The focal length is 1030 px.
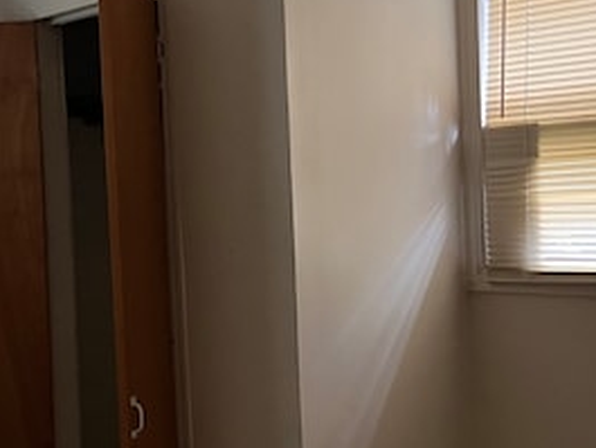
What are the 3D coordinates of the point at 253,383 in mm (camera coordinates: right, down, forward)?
(-122, 426, 2749)

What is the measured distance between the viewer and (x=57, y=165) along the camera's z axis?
3394mm

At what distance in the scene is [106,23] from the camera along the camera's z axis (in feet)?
8.63

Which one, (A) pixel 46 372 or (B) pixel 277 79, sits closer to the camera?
(B) pixel 277 79

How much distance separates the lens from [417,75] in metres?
3.02

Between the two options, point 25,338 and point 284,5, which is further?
point 25,338

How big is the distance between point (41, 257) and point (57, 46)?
713 millimetres

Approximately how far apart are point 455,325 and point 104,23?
1.36 metres

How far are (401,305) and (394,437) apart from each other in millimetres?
371

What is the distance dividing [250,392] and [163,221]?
0.54 metres

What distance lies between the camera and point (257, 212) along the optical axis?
2707mm

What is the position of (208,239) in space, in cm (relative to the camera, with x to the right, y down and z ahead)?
(-25, 4, 283)

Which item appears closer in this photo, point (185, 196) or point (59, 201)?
point (185, 196)

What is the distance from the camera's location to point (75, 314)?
3495 mm

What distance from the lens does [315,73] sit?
270 cm

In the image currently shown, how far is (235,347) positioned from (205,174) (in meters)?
0.48

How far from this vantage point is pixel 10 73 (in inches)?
130

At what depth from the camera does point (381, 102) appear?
2894 mm

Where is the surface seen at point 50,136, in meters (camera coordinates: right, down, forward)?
(-0.82, -0.29, 3.37)

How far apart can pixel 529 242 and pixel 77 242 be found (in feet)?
5.64

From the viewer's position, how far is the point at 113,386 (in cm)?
396
